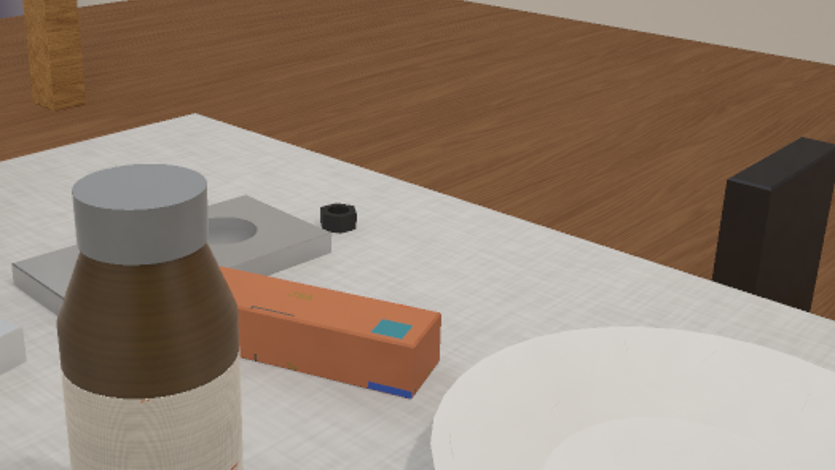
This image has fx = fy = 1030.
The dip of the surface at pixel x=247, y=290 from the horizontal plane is 0°.
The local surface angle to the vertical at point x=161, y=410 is 0°.
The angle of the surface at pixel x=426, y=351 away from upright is 0°.
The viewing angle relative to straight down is 67°.
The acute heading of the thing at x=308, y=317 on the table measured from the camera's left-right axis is 21°.
